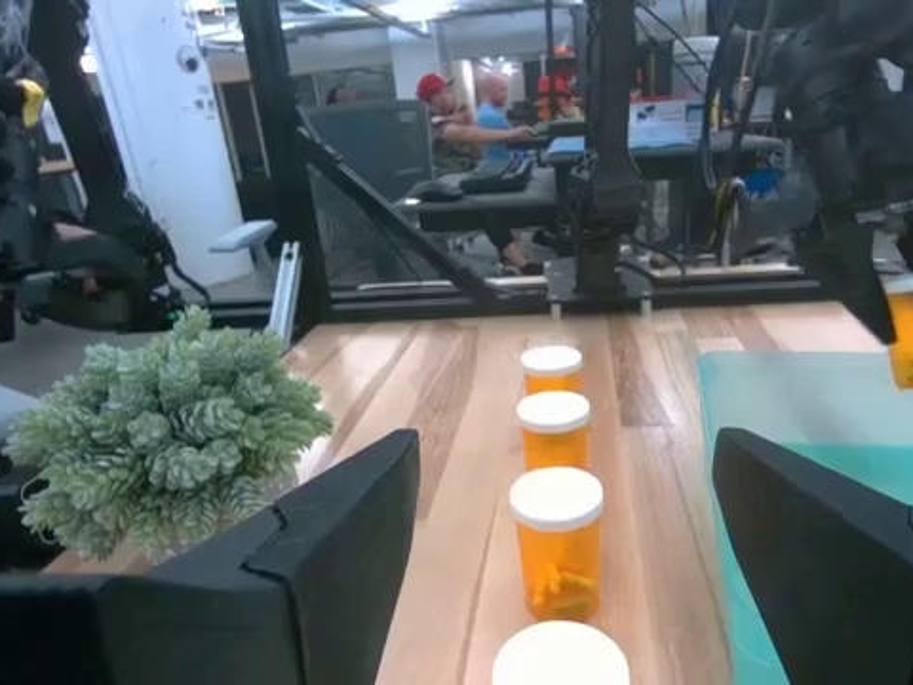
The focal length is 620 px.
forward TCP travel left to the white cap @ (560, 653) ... 6.7 centimeters
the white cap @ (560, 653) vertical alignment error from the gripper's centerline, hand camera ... 12.0 centimeters down
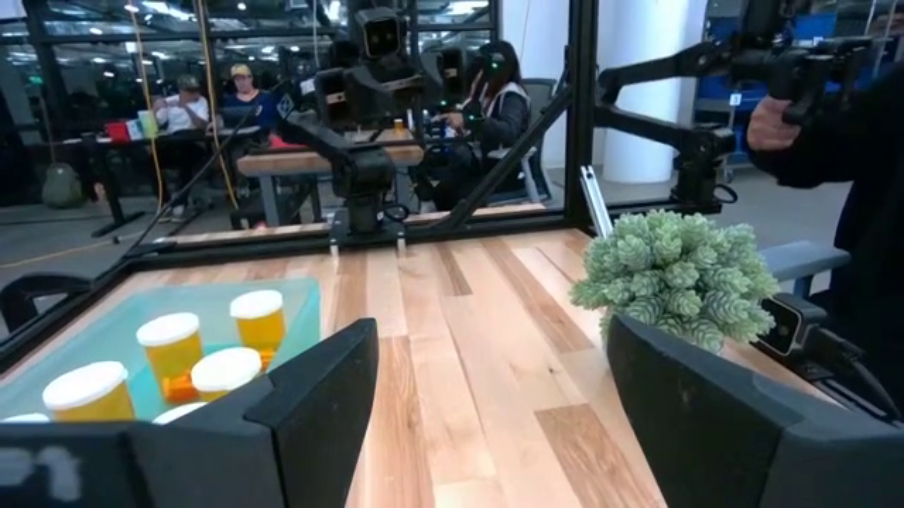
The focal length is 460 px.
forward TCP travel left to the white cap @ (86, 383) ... 16.4 centimeters
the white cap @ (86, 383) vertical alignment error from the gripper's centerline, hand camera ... 12.9 centimeters down
